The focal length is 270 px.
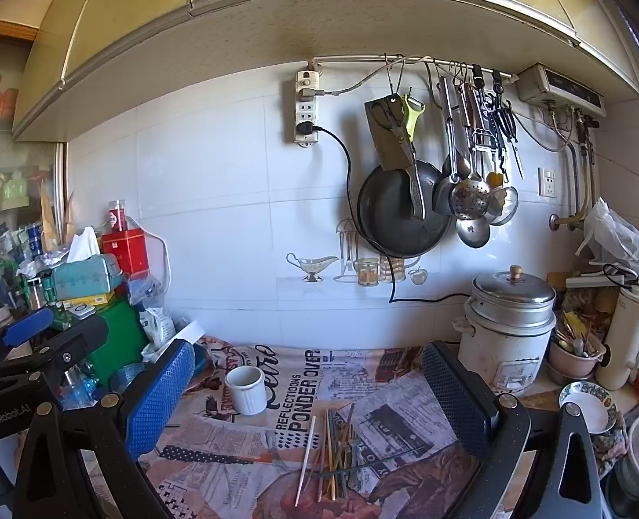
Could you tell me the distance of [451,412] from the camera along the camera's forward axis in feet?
0.27

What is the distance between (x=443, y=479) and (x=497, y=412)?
1.551 ft

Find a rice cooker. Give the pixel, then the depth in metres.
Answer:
(509,328), 0.456 metres

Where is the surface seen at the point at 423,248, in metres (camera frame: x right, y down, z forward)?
(0.252, -0.027, 0.626)

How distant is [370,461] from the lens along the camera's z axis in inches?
16.01

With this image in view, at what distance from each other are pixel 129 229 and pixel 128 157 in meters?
0.24

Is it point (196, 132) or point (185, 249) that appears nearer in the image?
point (196, 132)

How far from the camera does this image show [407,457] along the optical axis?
0.40 metres

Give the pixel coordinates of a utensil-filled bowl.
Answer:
[575, 350]

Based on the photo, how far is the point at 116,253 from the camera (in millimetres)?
652

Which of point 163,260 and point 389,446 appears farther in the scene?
point 163,260

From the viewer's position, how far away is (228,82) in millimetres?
612

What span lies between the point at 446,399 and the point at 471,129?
2.064ft

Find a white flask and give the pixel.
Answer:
(626, 337)

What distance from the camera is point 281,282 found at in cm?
72.7

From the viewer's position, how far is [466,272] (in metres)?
0.68

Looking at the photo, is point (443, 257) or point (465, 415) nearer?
point (465, 415)

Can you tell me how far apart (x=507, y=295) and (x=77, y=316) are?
1.00m

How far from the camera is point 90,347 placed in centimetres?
10.2

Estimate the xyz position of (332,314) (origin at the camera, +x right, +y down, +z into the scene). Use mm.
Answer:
(35, 151, 736)
